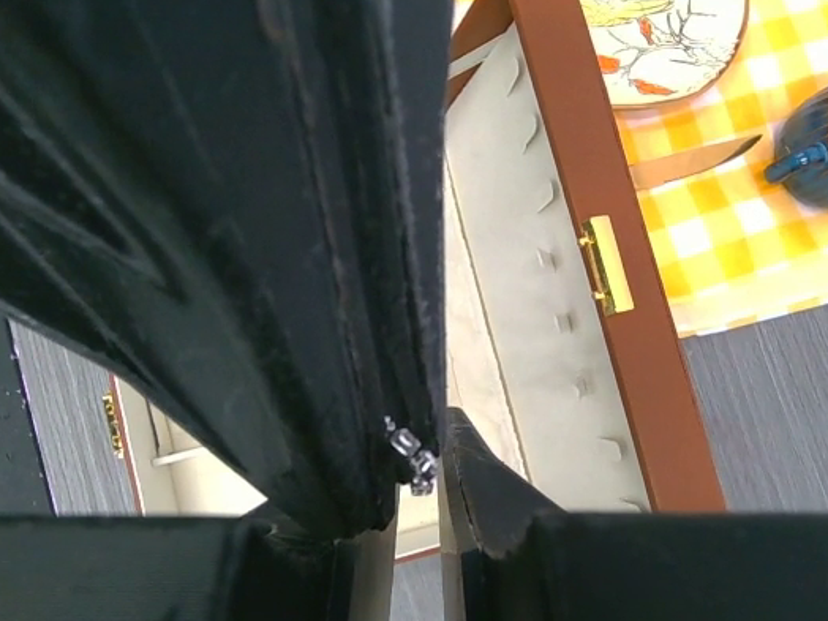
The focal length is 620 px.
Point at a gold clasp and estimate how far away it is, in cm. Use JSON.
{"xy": [599, 244], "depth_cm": 20.1}
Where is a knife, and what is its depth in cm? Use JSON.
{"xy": [680, 165], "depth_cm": 44.6}
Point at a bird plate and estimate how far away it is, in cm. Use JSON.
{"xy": [666, 26], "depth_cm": 44.8}
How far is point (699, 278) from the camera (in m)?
0.434
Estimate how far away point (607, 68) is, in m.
0.441
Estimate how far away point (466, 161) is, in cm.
30.3
